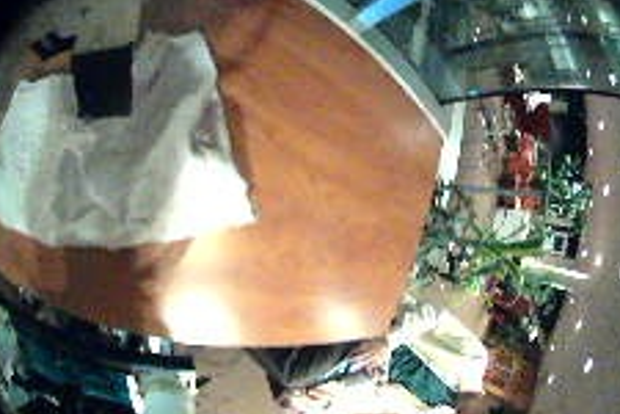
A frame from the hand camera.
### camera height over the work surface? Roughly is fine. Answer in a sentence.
The camera is at 298 millimeters.

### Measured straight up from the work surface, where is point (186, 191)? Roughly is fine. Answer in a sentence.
It's 54 millimeters up.

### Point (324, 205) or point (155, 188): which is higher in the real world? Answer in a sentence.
It's point (155, 188).

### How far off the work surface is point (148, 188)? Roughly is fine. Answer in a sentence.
Its height is 47 millimeters.

